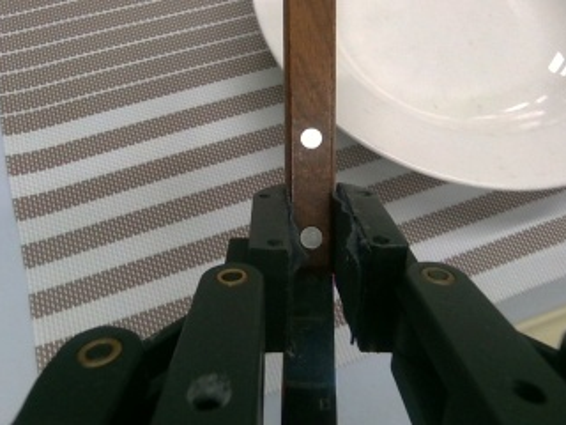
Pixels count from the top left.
[request] i need the depth for the knife at (x=308, y=124)
Use metres. Tell me briefly.
[reply] Depth: 0.096 meters.
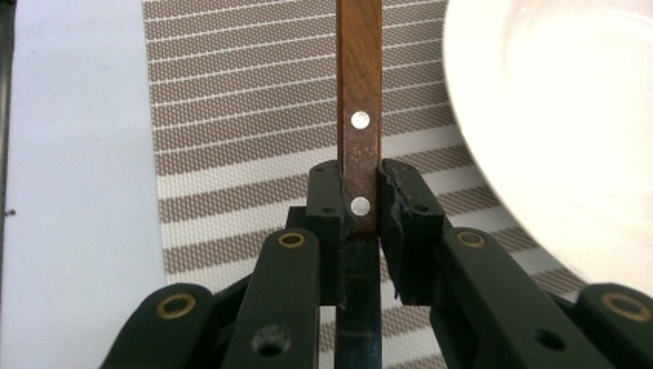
[request] i need the depth for the wooden-handled knife at (x=359, y=93)
Use metres. Tell me briefly.
[reply] Depth: 0.095 meters.
